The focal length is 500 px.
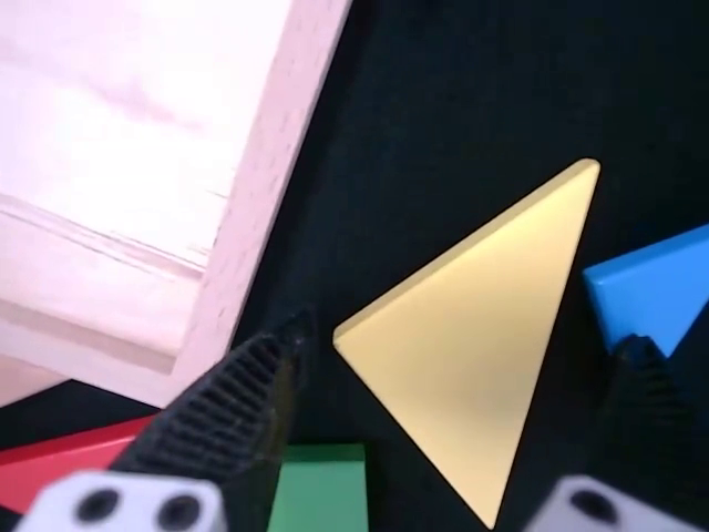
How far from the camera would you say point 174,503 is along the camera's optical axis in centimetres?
7.3

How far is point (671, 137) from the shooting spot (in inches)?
4.27

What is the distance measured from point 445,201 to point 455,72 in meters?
0.027

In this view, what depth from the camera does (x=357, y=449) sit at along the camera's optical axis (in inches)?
5.29

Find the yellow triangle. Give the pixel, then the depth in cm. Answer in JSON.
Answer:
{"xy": [476, 334], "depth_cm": 11.9}

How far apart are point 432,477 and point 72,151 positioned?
12.2 centimetres

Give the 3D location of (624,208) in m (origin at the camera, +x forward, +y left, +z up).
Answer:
(0.114, -0.062, 0.011)

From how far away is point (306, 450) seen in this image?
135mm

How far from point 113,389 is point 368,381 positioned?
62 mm

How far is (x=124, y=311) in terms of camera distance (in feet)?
0.401

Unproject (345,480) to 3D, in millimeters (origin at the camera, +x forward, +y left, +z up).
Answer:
(132, 1, -58)

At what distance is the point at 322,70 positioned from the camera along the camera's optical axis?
0.098 m

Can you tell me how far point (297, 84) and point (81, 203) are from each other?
5.7cm

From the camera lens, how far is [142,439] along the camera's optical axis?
0.085 m

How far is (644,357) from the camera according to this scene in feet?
0.334
